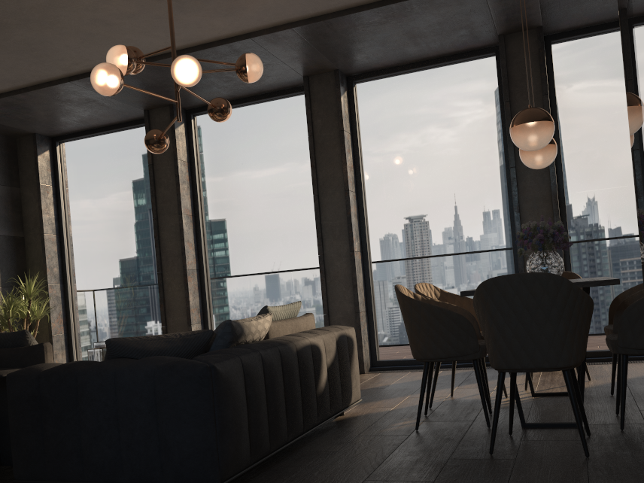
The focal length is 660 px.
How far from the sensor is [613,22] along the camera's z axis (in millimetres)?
6035

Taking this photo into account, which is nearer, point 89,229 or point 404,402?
point 404,402

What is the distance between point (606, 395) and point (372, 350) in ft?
9.05

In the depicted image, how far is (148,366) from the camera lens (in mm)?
2818

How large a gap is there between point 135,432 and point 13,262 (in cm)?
583

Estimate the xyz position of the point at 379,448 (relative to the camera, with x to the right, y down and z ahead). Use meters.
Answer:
(0.30, 1.07, 3.37)

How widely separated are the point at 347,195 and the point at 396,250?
75 cm

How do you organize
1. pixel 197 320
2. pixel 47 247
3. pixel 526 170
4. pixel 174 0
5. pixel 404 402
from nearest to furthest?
pixel 404 402, pixel 174 0, pixel 526 170, pixel 197 320, pixel 47 247

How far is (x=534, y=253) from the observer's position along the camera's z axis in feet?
13.1

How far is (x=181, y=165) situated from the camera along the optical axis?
7.34m

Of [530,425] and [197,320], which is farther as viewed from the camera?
[197,320]

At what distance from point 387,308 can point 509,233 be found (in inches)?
54.9

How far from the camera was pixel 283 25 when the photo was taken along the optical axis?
221 inches

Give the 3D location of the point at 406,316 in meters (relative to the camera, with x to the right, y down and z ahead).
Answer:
(0.48, 0.43, 3.78)

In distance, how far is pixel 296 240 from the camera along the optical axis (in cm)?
707

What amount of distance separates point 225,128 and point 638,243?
14.3ft

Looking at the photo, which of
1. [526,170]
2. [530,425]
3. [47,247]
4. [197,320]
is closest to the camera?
[530,425]

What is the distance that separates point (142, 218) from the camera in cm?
777

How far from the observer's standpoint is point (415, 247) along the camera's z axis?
6615mm

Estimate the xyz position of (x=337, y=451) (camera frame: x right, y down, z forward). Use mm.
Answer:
(80, 1087, 3384)

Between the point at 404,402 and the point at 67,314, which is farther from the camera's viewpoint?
the point at 67,314

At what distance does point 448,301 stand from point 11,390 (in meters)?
2.88

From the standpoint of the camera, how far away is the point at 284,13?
540 centimetres
